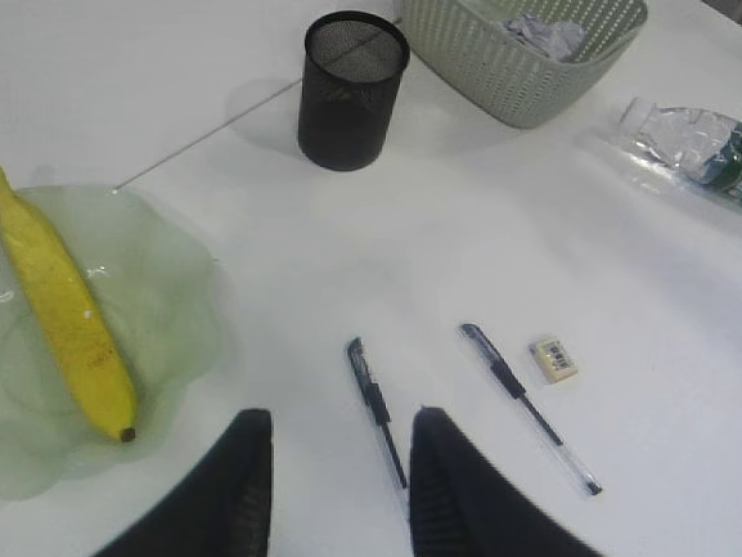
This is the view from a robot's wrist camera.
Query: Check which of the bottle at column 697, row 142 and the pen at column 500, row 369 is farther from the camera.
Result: bottle
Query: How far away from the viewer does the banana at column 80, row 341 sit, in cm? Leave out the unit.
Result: 41.7
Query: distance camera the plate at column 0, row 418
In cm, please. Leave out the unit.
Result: 42.4
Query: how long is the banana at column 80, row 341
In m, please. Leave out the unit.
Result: 0.195
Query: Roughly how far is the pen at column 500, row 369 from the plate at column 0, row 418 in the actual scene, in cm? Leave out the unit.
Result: 35.2
